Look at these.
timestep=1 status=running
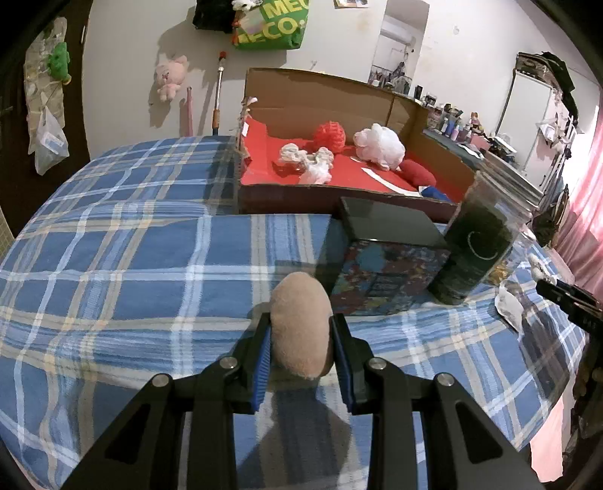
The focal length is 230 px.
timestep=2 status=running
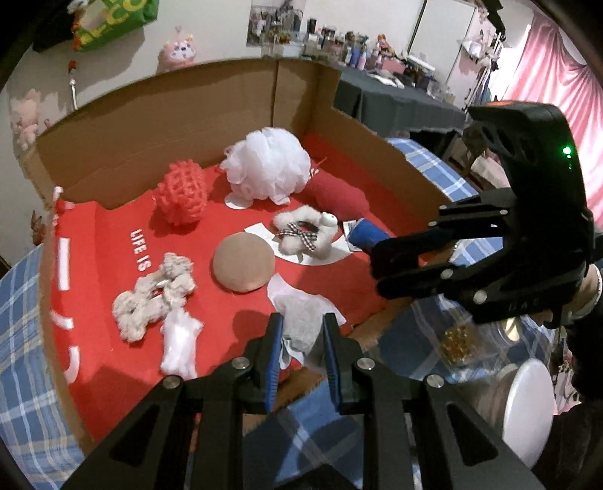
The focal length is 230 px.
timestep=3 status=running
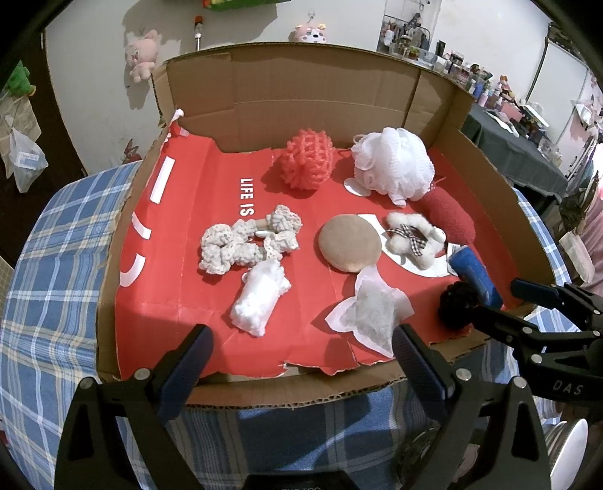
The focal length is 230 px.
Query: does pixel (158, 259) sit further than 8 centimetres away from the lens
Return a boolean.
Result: true
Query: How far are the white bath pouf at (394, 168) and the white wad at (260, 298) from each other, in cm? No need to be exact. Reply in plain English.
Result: About 17 centimetres apart.
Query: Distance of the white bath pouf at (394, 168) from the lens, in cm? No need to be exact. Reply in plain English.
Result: Approximately 19 centimetres.
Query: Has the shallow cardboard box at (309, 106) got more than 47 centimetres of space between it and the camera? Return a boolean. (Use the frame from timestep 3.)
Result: false
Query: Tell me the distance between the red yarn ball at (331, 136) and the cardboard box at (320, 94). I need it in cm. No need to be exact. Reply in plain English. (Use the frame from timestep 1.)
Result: It's about 11 centimetres.
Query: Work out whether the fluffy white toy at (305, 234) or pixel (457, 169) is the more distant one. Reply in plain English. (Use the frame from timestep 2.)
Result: Pixel (457, 169) is farther.
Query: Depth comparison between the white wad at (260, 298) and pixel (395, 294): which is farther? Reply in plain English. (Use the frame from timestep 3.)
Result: The more distant is pixel (395, 294).
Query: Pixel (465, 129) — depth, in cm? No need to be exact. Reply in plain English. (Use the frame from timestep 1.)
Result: About 103 centimetres from the camera.
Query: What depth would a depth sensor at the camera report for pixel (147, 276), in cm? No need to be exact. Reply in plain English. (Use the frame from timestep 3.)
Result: 14 centimetres, roughly.
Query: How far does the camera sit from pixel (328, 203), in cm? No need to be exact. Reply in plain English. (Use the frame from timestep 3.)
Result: It's roughly 22 centimetres from the lens.
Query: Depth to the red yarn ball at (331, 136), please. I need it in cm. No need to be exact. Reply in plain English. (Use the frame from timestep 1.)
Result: About 31 centimetres.
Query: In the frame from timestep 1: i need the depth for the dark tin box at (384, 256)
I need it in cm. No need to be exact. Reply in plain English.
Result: I'd estimate 11 centimetres.
